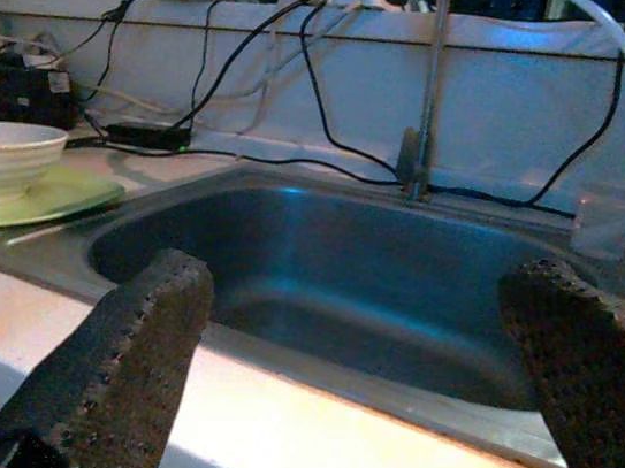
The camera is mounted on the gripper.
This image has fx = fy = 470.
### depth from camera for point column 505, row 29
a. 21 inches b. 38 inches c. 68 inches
a. 21 inches

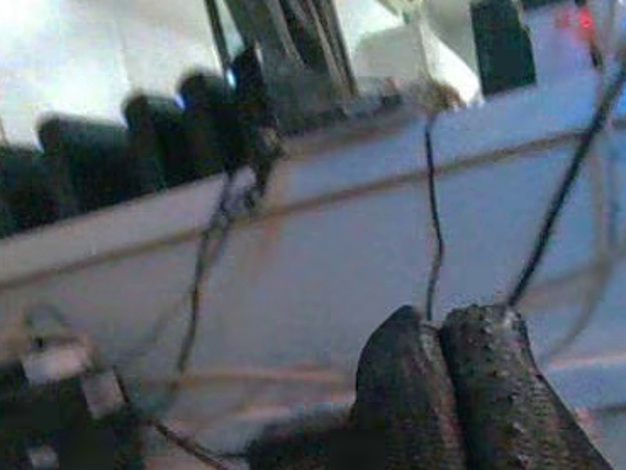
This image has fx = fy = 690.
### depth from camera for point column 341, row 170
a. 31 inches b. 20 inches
b. 20 inches

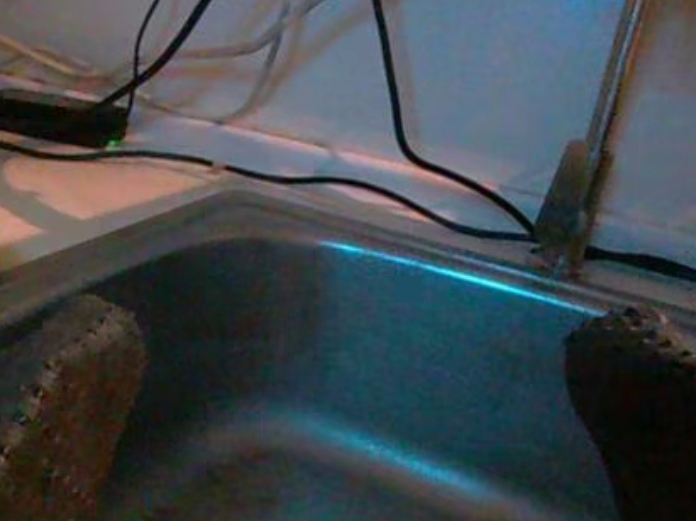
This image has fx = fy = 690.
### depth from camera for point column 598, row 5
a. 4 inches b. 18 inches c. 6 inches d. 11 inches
b. 18 inches

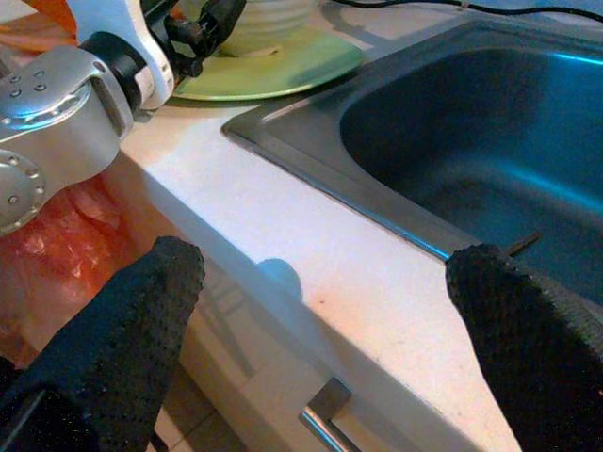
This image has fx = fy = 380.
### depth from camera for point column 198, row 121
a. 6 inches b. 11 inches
b. 11 inches

